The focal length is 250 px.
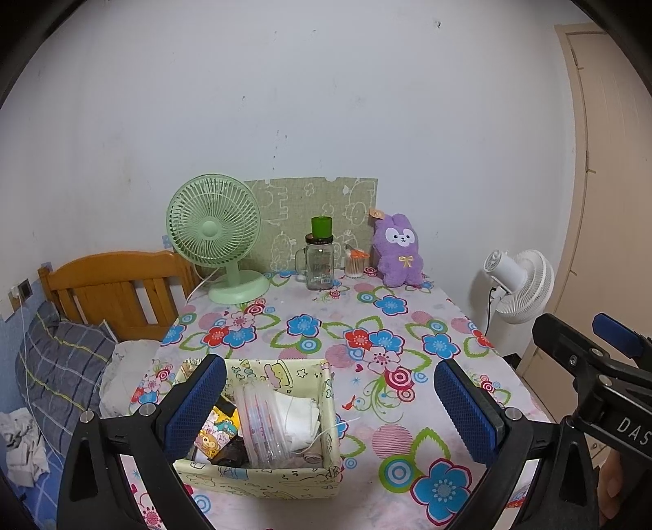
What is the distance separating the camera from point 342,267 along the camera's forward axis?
31.42 inches

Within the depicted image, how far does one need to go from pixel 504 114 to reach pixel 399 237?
0.676m

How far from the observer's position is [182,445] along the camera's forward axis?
0.064 meters

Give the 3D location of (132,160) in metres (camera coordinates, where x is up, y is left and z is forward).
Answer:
(0.393, 0.620, 0.535)

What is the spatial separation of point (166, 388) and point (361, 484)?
35.1 cm

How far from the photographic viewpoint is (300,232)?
739 millimetres

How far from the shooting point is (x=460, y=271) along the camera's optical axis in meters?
0.870

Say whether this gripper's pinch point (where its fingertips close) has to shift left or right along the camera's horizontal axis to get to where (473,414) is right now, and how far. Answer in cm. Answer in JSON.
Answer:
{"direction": "right", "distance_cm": 5.3}

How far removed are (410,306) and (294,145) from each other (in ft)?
1.745

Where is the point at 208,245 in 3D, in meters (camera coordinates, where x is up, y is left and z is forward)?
(0.084, 0.257, 0.488)

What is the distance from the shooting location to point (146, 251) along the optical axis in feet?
2.222

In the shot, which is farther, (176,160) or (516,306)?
(516,306)

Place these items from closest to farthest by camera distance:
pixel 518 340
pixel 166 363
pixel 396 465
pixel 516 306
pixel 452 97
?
pixel 396 465 → pixel 166 363 → pixel 452 97 → pixel 516 306 → pixel 518 340

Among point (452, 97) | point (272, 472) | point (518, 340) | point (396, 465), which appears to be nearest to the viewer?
point (272, 472)

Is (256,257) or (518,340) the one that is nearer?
(256,257)

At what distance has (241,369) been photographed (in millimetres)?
296

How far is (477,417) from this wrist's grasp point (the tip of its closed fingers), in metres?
0.083

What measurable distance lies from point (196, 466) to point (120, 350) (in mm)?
649

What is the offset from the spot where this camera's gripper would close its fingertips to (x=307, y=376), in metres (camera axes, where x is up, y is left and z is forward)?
(-0.082, 0.027, 0.174)

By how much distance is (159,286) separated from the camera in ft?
2.330

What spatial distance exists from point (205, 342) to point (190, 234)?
230 mm

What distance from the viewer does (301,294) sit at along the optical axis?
2.122ft

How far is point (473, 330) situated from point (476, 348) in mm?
66

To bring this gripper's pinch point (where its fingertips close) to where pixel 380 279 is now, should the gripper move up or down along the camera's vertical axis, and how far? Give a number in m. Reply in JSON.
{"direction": "up", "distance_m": 0.052}

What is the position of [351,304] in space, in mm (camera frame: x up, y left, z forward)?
(-47, -56, 604)

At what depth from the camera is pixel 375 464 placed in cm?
25.7

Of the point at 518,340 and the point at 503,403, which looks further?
the point at 518,340
